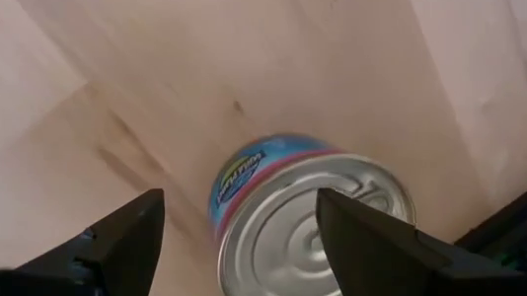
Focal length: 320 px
From the wrist cam's point of view, where is the tin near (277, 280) relative to the gripper's aim, horizontally and vertically, in m? Roughly is fine. Reply in plain English.
Roughly 0.01 metres right and 0.04 metres down.
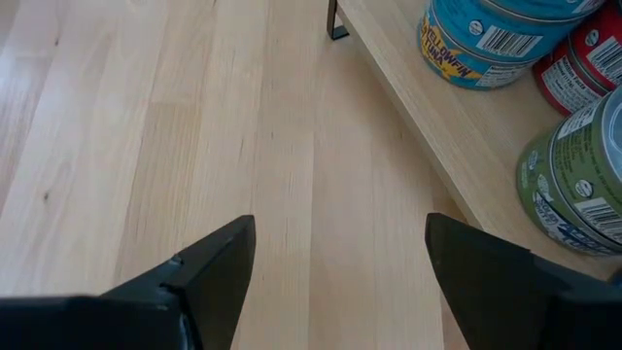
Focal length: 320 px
From the wrist cam's point of view, where is the blue tin near (512, 38) relative to the gripper's aim, horizontally and vertically, in m? Roughly is fine. Reply in plain English.
Roughly 0.10 metres right and 0.07 metres up.
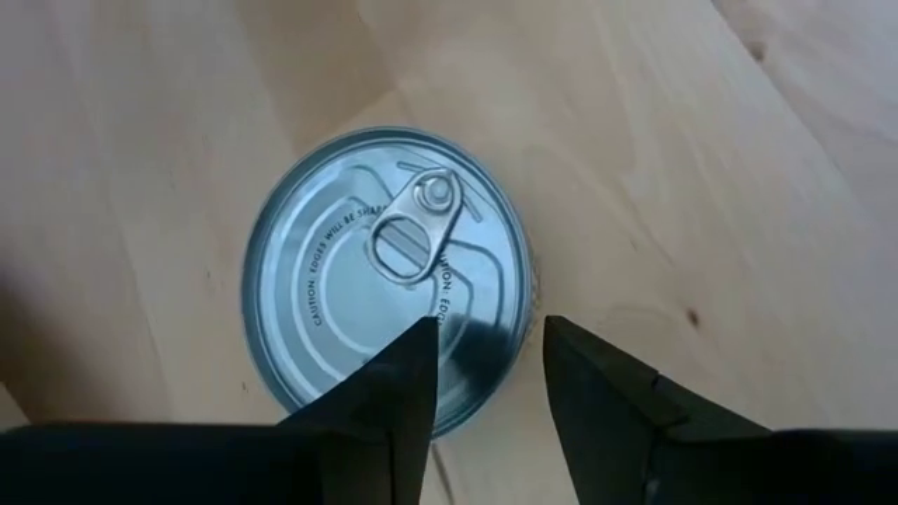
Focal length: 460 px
From the wrist cam's point of view, where is the tin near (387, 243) relative to the gripper's aim, horizontally and vertically, in m? Roughly is fine. Reply in plain English.
Roughly 0.03 metres left and 0.02 metres up.
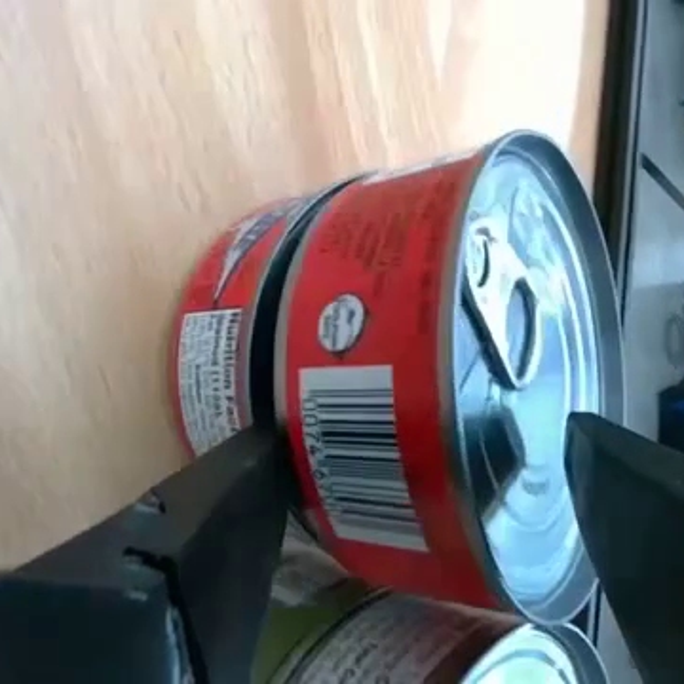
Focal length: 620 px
From the wrist cam's point of view, where is the red-labelled tin near (449, 322) relative to the gripper's aim, horizontally and vertically, in m? Roughly is fine. Reply in plain English.
Roughly 0.00 metres right and 0.03 metres up.
